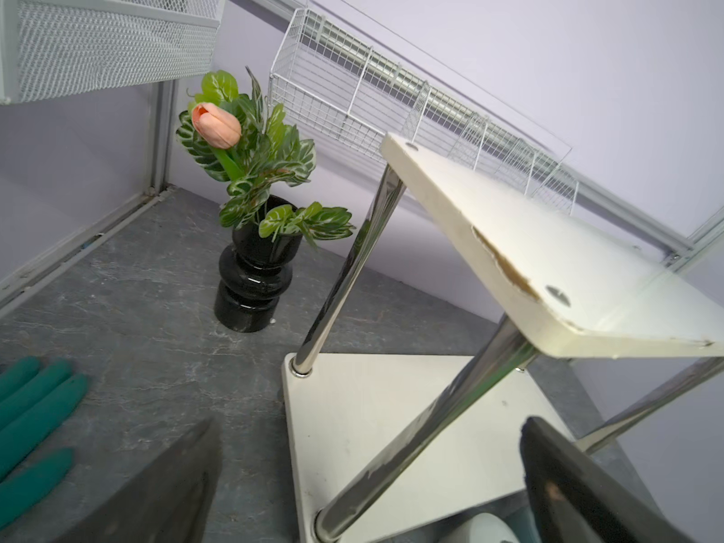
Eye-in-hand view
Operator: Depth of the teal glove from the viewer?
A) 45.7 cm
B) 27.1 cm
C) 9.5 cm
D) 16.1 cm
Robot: B) 27.1 cm
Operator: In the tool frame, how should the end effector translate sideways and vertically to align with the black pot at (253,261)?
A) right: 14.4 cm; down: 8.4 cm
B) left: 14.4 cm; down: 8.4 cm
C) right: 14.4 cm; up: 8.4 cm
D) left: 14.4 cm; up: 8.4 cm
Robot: B) left: 14.4 cm; down: 8.4 cm
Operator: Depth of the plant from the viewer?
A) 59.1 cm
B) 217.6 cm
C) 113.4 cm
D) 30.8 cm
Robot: D) 30.8 cm
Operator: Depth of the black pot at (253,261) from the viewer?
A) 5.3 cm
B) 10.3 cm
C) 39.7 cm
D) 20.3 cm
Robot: C) 39.7 cm
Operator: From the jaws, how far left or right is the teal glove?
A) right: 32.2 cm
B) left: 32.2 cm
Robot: B) left: 32.2 cm
